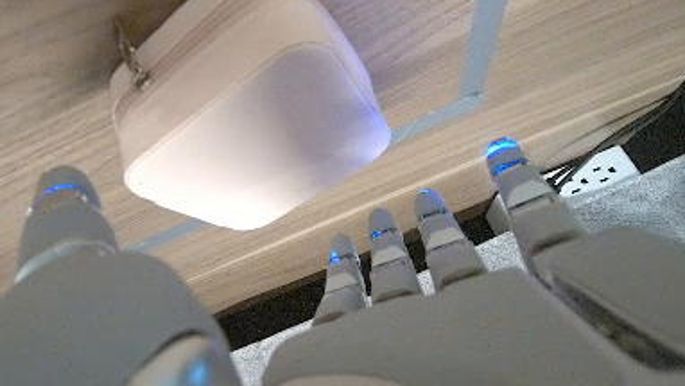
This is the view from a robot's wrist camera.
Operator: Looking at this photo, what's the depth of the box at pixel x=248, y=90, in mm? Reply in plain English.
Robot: 130 mm from the camera.
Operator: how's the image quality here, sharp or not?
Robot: It's a bit soft and grainy, without much fine detail.
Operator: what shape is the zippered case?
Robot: boxy with rounded corners
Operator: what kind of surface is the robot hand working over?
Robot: A light wood-grain surface with strips of grey tape on it.
